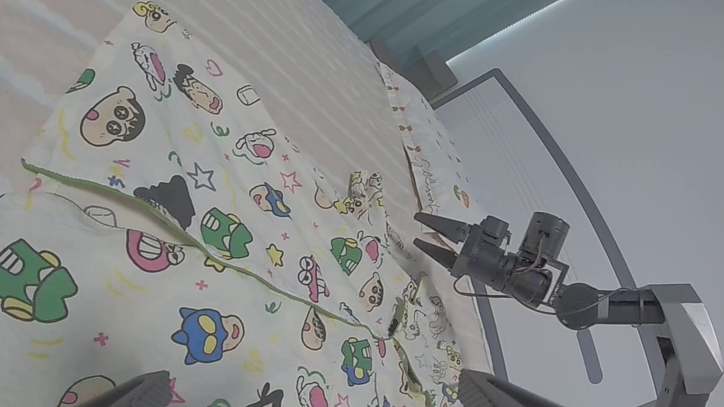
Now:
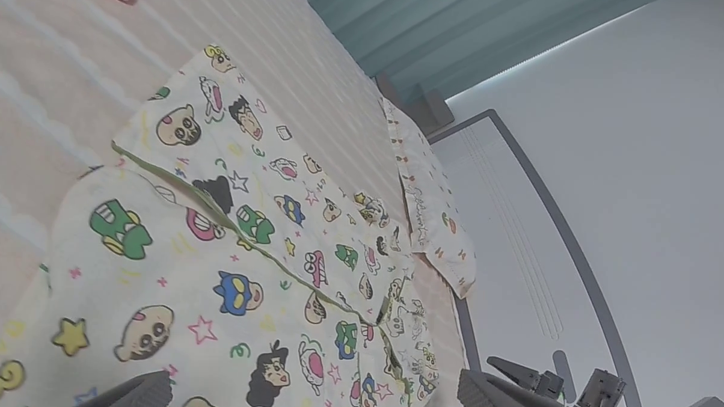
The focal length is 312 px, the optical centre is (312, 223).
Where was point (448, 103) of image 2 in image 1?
[450, 64]
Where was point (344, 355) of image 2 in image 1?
[355, 380]
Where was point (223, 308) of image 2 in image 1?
[189, 359]
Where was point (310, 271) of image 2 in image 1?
[305, 282]
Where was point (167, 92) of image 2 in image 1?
[92, 75]
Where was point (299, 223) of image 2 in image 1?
[284, 220]
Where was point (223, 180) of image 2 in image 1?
[179, 181]
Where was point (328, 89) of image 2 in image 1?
[317, 57]
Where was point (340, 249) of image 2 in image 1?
[336, 244]
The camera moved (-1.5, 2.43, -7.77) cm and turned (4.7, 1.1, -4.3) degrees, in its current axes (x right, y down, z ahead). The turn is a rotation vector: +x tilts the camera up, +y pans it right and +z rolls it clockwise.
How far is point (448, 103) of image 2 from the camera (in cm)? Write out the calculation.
Match in image 1: (450, 64)
Lens distortion: too large to triangulate
Estimated depth ≈ 167.0 cm
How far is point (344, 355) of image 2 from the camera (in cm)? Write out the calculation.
Match in image 1: (355, 380)
Lens distortion: too large to triangulate
Estimated depth ≈ 36.9 cm
